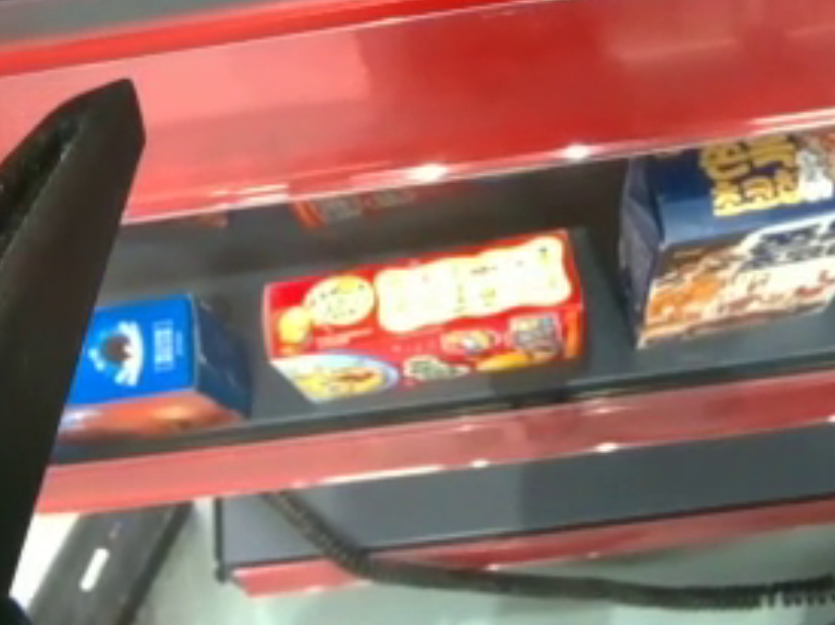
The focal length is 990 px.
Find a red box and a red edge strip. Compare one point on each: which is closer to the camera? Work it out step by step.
Red box: at (469, 310), depth ≈ 44.7 cm
Red edge strip: at (760, 405), depth ≈ 52.1 cm
Compare the depths: 44.7 < 52.1
Closer to the camera: red box
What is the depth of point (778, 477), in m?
0.81
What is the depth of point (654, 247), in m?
0.41
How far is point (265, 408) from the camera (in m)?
0.51
